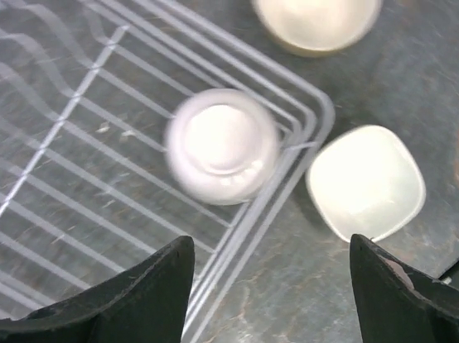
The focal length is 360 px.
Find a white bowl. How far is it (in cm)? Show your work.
Position in the image: (365, 182)
Edge pixels: (335, 139), (396, 229)
Span in the image = sqrt((396 - 335)^2 + (229 - 139)^2) = 109 px
Actual span ≈ 10.6 cm
Depth = focal length * actual span / span in the image = 360 * 10.6 / 109 = 35.0 cm
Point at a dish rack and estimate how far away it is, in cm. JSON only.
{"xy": [58, 78], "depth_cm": 35.9}
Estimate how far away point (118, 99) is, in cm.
36.4
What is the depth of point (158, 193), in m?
0.368
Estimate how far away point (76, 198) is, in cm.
36.1
